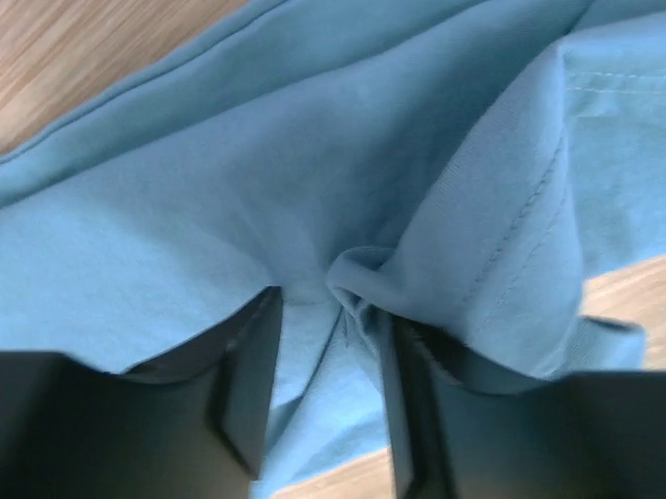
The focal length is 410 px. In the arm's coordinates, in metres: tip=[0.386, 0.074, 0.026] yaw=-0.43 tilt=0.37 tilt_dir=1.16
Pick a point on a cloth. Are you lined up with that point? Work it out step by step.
Cloth: pixel (433, 161)
Where the gripper would land: (327, 290)
Gap right in the picture ≈ 0.034 m
Gap up in the picture ≈ 0.049 m
Picture right, in the arm's axes = (cos(yaw), sin(yaw)) = (cos(-0.43), sin(-0.43)) = (0.909, -0.417)
Picture up, in the arm's axes = (-sin(yaw), cos(yaw)) = (0.417, 0.909)
Move = gap right × picture right + gap up × picture up = 0.034 × (0.909, -0.417) + 0.049 × (0.417, 0.909) = (0.051, 0.030) m
New position = tip + move = (0.386, 0.074) + (0.051, 0.030) = (0.437, 0.104) m
Length of the move = √(0.051² + 0.030²) = 0.059 m
Lined up (within 0.02 m)? 0.059 ≥ 0.02, so no
